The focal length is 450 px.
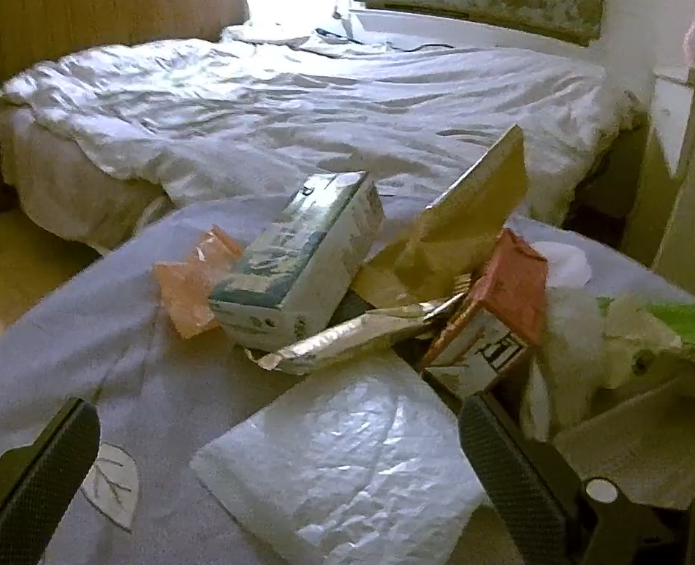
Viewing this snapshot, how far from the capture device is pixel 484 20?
1.680 meters

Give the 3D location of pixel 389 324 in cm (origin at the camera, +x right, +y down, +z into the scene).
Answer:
(2.0, 1.9, 21.1)

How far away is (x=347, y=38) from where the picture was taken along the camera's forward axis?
2.098 metres

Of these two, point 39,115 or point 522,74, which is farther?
point 522,74

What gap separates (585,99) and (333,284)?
140.5cm

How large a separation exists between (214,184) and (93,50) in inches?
66.24

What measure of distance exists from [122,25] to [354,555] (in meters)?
2.451

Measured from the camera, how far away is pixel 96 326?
9.23 inches

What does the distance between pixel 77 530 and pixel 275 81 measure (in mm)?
1670

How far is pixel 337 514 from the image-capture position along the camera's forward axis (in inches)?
6.05

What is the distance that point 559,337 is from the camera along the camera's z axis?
19.7 cm

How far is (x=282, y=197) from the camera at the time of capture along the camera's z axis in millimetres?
386

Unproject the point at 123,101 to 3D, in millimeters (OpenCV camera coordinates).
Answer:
(-698, -586, 1229)

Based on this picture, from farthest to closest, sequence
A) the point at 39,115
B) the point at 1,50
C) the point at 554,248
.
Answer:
the point at 1,50 → the point at 39,115 → the point at 554,248

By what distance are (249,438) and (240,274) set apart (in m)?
0.089

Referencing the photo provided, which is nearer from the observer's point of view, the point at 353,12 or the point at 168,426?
the point at 168,426

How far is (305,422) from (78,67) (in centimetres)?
193.0

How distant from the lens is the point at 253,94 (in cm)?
131.3

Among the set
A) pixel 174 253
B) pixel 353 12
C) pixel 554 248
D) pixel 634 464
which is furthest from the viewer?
pixel 353 12

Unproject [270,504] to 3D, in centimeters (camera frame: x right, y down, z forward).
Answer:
(-2.9, 8.9, 16.4)

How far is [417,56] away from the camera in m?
1.764

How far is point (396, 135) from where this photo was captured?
77.0 centimetres

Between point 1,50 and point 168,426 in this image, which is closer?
point 168,426
